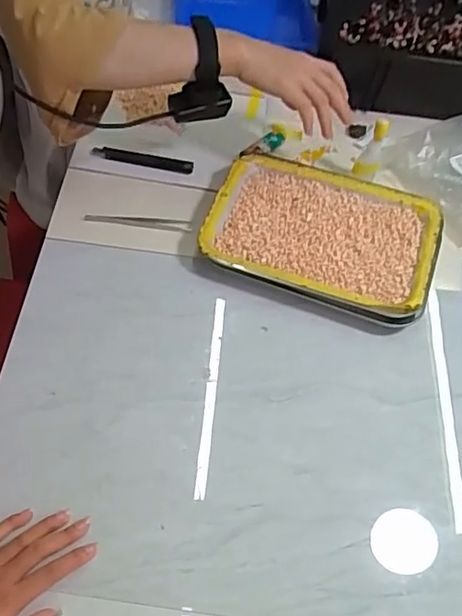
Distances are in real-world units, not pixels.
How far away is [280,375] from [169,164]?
0.327m

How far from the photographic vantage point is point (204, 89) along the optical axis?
0.648m

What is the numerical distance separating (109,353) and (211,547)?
22.7 cm

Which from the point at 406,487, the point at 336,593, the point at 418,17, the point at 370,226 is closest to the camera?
the point at 336,593

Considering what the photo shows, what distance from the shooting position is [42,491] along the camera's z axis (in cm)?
45.5

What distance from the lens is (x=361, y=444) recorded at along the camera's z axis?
530mm

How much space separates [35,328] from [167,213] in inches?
8.51

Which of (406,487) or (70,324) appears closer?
(406,487)

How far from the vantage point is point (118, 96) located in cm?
77.9

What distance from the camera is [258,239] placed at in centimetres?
64.8

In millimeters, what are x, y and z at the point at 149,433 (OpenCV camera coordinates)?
(-79, 122, 506)

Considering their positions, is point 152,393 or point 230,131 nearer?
point 152,393

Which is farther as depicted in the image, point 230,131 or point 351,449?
point 230,131

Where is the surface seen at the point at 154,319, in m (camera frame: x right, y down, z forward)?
(-0.086, 0.015, 0.595)

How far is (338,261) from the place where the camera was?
0.640 m

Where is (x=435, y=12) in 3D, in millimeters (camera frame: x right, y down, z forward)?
(301, -433, 961)

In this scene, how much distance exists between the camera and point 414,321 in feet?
2.033

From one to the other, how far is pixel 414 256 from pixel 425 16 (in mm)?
483

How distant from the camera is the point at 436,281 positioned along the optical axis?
675mm

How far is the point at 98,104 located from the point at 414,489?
0.543m

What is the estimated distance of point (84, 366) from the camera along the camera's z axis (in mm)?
545

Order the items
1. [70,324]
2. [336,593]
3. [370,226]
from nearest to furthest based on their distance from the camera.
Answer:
[336,593], [70,324], [370,226]

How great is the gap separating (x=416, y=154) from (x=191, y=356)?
1.351 feet
